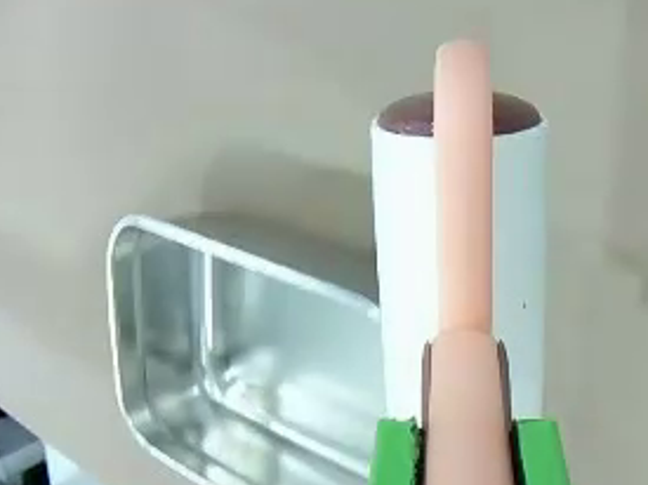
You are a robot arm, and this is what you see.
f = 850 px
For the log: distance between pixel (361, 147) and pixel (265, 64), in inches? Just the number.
2.6

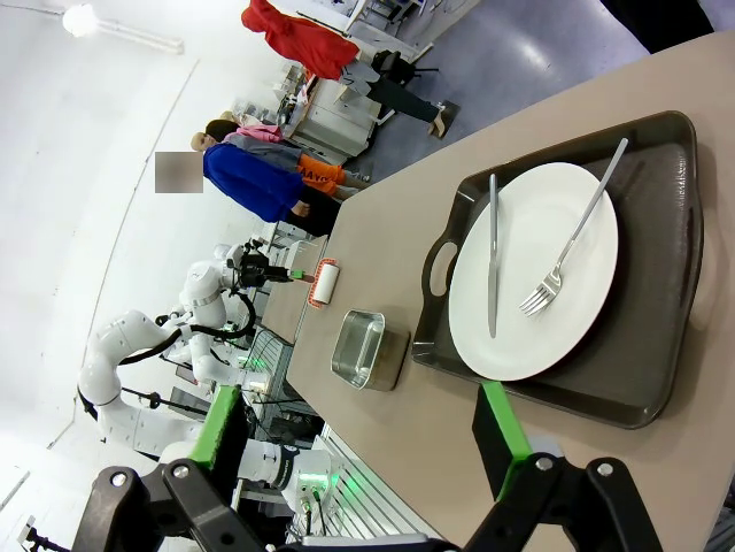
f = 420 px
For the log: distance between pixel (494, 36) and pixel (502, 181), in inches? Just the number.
109.9

